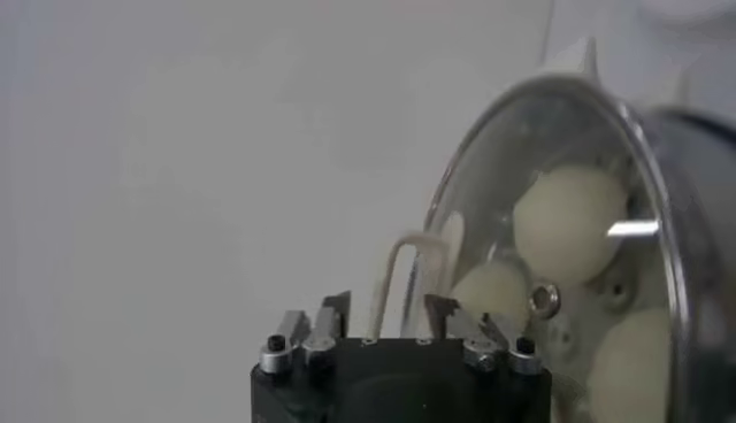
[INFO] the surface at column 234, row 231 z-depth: 21.5 in.
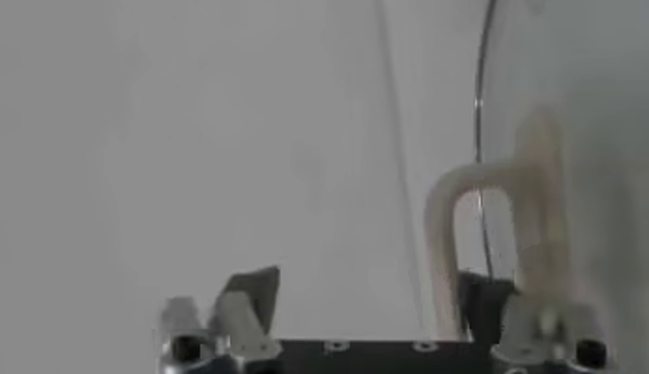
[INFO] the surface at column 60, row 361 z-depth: 23.0 in.
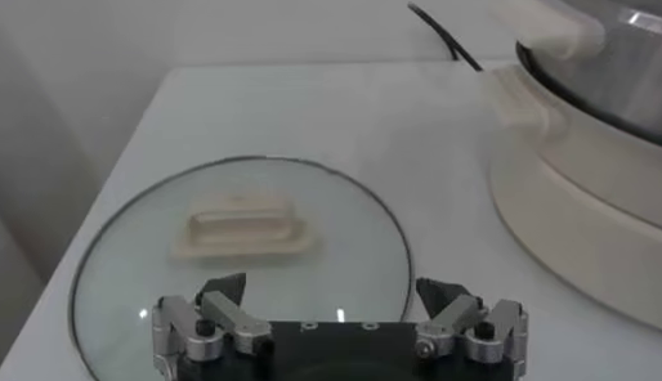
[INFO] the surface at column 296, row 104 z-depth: 21.8 in.
